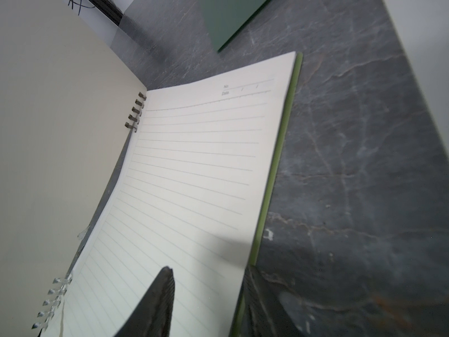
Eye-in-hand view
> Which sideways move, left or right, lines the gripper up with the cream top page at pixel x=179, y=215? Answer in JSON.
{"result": "left"}
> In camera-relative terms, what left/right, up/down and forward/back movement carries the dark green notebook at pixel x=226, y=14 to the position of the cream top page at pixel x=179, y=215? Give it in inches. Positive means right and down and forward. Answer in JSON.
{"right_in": -1.6, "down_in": 7.0, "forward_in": -1.9}
